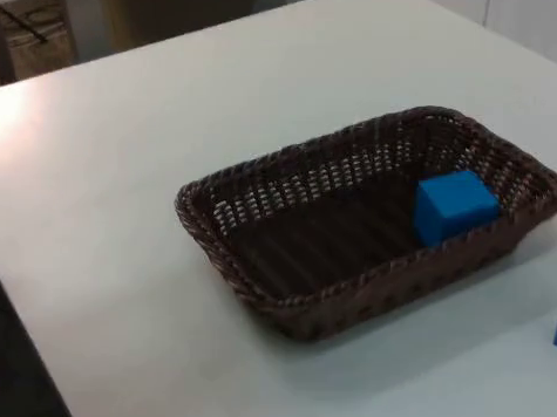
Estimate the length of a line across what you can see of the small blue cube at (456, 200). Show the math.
Actual size: about 6.6 cm
Endpoints: (414, 220), (486, 187)
Size in the image = sqrt((486 - 414)^2 + (220 - 187)^2) = 79 px
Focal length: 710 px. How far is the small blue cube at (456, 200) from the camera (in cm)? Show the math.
Distance from the camera = focal length * actual size / size in the image = 710 * 6.6 / 79 = 59.3 cm
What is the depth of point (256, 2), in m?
1.470
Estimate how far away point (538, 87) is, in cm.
85.2
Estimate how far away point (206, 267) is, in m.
0.626
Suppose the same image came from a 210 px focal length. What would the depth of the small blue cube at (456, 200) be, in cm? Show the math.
Distance from the camera = focal length * actual size / size in the image = 210 * 6.6 / 79 = 17.5 cm
